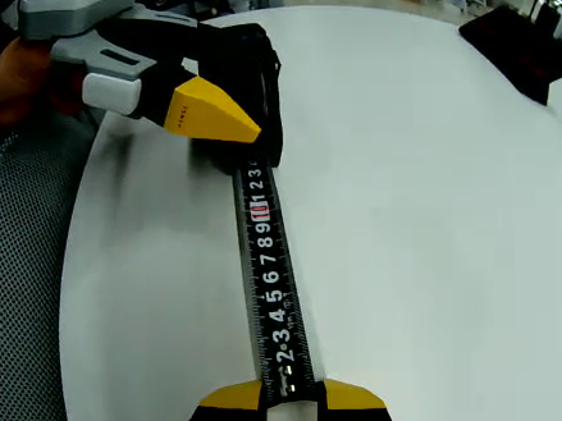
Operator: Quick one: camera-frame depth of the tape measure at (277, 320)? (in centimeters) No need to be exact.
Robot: 12 cm
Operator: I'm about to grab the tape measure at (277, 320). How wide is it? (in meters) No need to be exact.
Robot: 0.02 m
